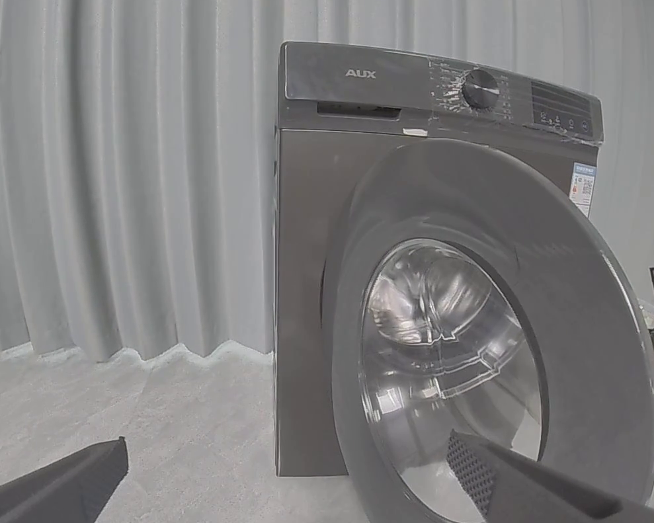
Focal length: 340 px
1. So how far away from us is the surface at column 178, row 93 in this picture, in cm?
Roughly 84.4 centimetres.
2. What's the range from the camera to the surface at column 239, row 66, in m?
Roughly 0.860 metres.
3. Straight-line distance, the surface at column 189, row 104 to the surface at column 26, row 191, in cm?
Roughly 59.5 centimetres.
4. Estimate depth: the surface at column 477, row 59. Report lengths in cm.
Roughly 100.7 centimetres.
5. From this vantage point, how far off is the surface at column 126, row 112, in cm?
Roughly 83.0 centimetres.
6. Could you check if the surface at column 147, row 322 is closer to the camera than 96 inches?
Yes.
